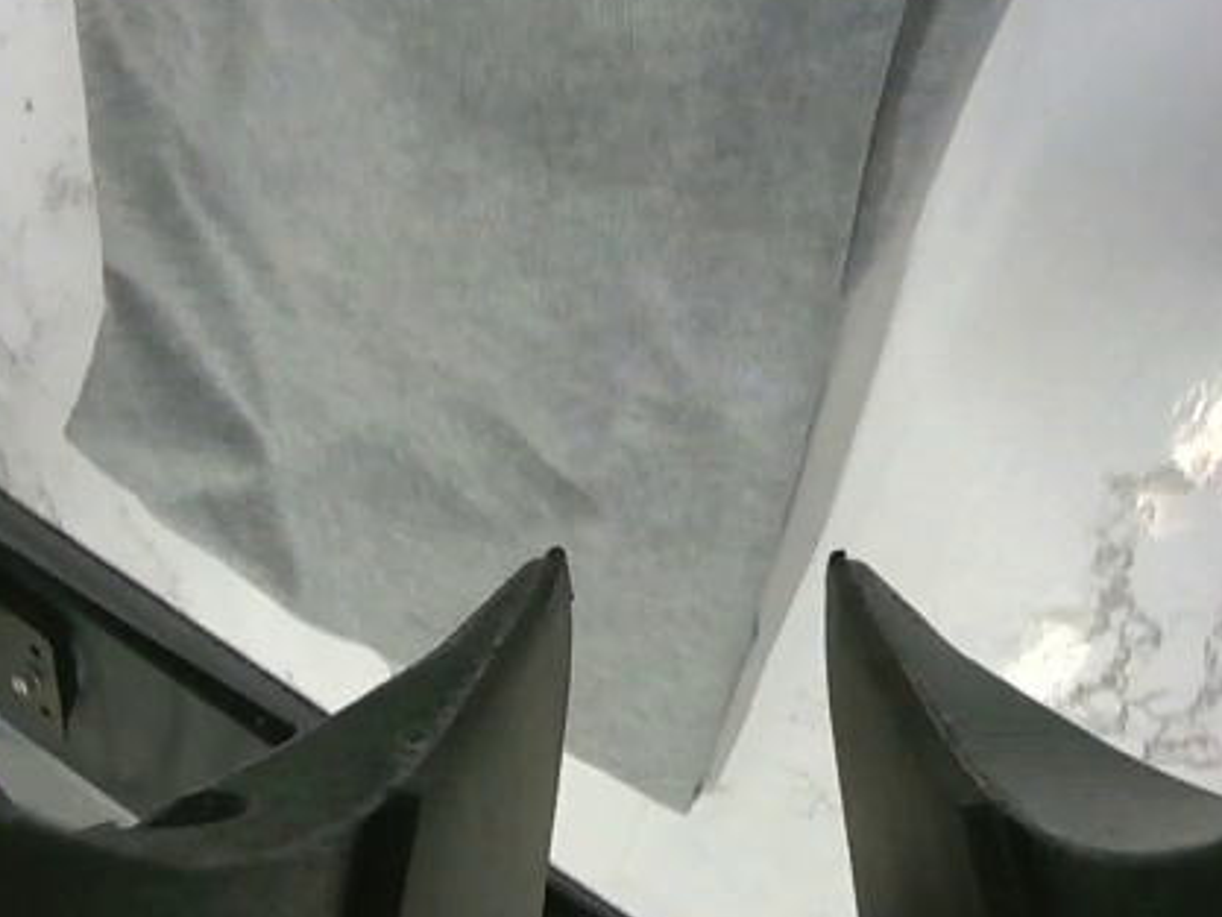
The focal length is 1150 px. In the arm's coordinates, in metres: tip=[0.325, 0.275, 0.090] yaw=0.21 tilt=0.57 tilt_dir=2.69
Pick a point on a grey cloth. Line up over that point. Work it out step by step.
Grey cloth: pixel (484, 65)
Going straight down, the gripper lands at: (891, 347)
Gap right in the image ≈ -0.054 m
Gap up in the image ≈ 0.054 m
Image right, in the arm's axes = (cos(yaw), sin(yaw)) = (cos(0.21), sin(0.21)) = (0.978, 0.208)
Image up, in the arm's axes = (-sin(yaw), cos(yaw)) = (-0.208, 0.978)
Move = gap right · image right + gap up · image up = -0.054 · (0.978, 0.208) + 0.054 · (-0.208, 0.978) = (-0.064, 0.042) m
Goal = tip + move = (0.325, 0.275) + (-0.064, 0.042) = (0.261, 0.317) m
Length of the move = √((-0.064)² + 0.042²) = 0.077 m
Lined up already (within 0.02 m)? 0.077 ≥ 0.02, so no
